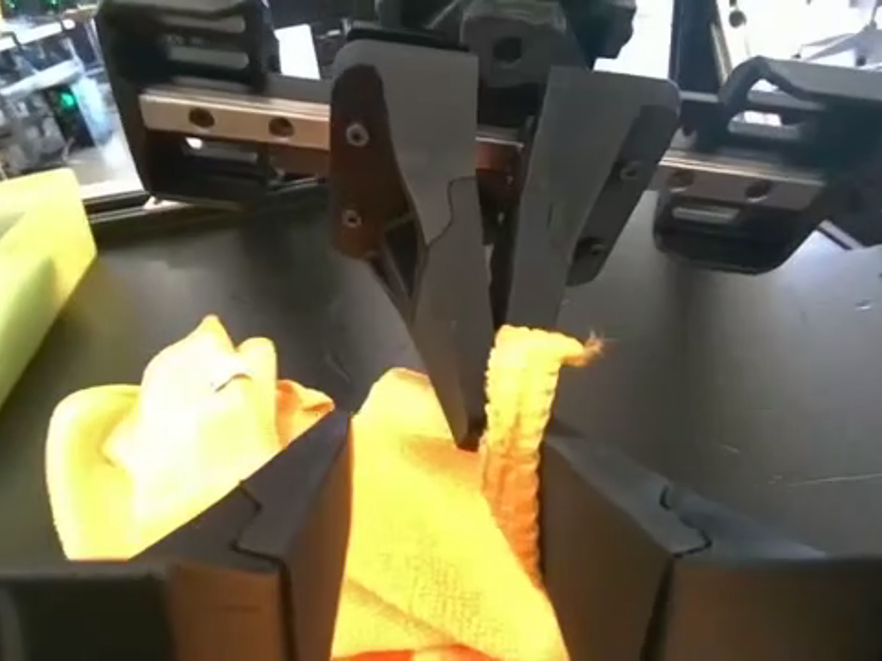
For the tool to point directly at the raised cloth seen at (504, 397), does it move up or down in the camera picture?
up
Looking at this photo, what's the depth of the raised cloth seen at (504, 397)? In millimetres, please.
99
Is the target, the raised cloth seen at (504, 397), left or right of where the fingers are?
right
